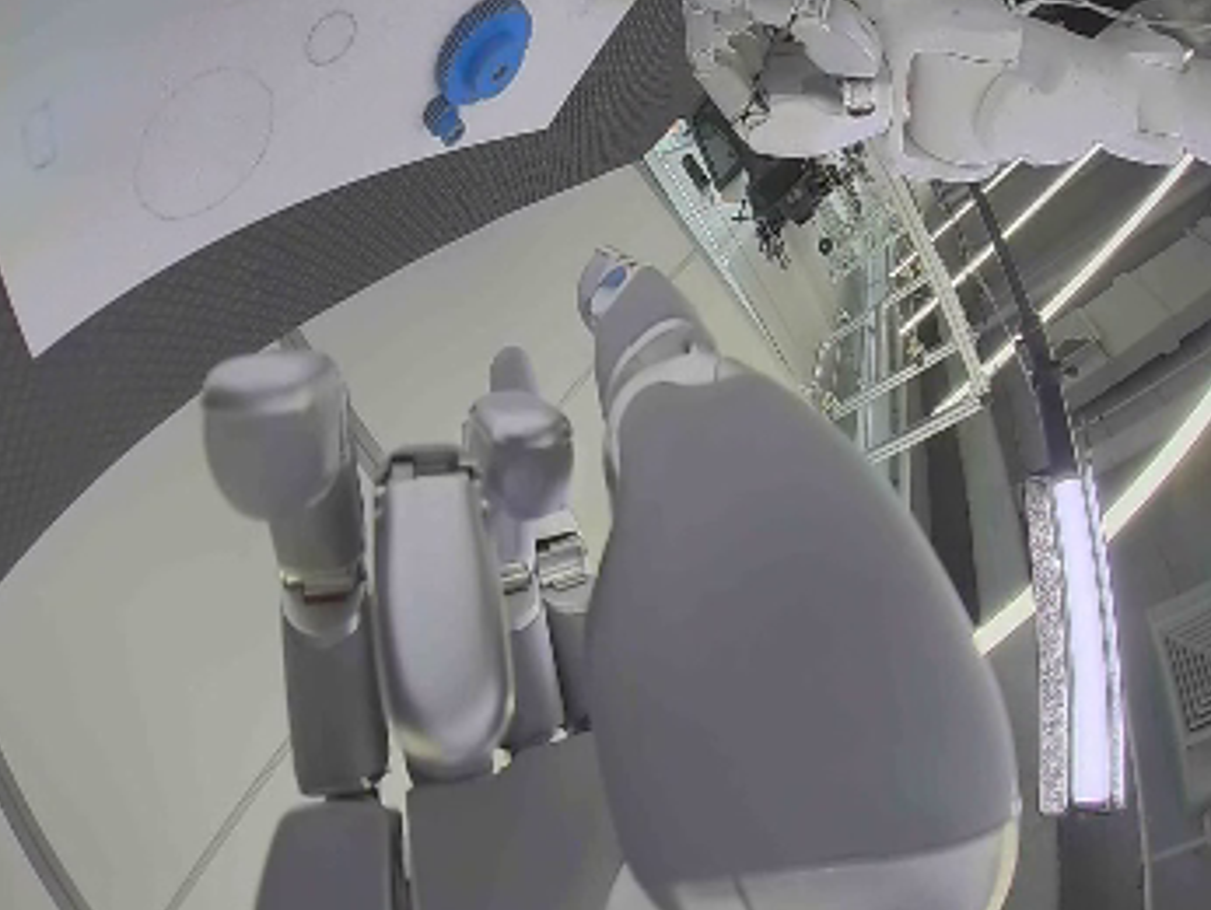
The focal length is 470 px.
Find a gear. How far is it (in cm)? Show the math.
Pixel: (481, 47)
Opposite edges: (451, 102), (519, 0)
Span in the image = sqrt((519 - 451)^2 + (102 - 0)^2) = 123 px
Real span: about 6.1 cm
Depth = focal length * real span / span in the image = 470 * 6.1 / 123 = 23.3 cm
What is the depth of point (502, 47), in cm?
22.2
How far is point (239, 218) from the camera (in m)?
0.175
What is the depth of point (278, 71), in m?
0.134
